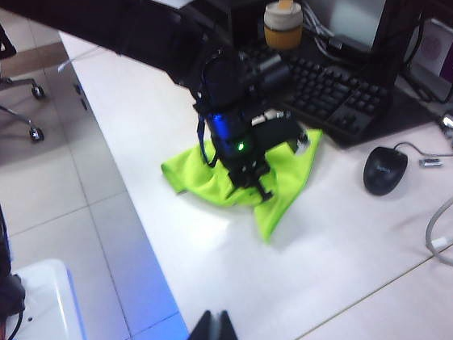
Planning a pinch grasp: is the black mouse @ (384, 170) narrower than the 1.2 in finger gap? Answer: No
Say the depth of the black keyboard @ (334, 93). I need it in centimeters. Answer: Looks like 70.8 cm.
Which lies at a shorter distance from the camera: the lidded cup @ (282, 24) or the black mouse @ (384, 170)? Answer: The black mouse is nearer.
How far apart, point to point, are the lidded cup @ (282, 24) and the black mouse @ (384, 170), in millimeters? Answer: Somewhere around 402 mm.
